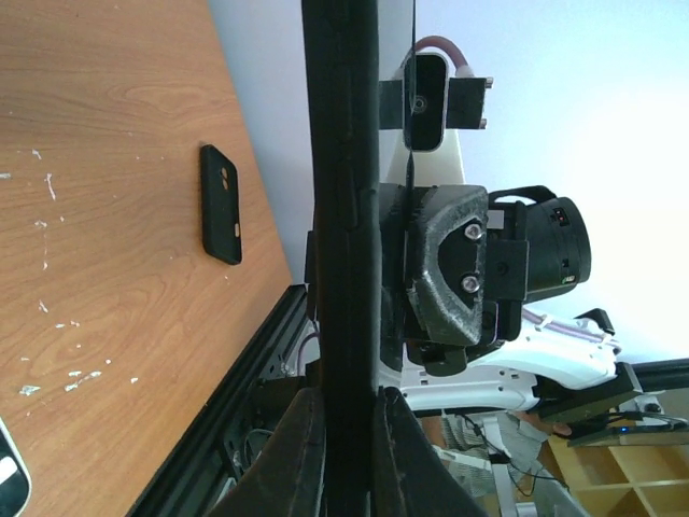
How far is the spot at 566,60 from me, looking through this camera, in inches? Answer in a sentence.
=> From where the picture was taken, the spot at 566,60 is about 25.0 inches away.
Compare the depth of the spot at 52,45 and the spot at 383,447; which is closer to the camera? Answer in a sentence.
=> In this photo, of the spot at 52,45 and the spot at 383,447, the one closer to the camera is the spot at 383,447.
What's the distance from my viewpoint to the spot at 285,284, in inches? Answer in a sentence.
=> Looking through the camera, the spot at 285,284 is about 29.1 inches away.
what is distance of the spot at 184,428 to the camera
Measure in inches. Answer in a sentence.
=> Looking through the camera, the spot at 184,428 is about 15.7 inches away.
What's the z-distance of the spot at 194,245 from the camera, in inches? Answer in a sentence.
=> The spot at 194,245 appears at a camera distance of 18.8 inches.
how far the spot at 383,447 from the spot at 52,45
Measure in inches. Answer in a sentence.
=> The distance of the spot at 383,447 from the spot at 52,45 is about 16.2 inches.
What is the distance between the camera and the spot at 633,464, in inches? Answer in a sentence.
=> In this image, the depth of the spot at 633,464 is roughly 124.9 inches.
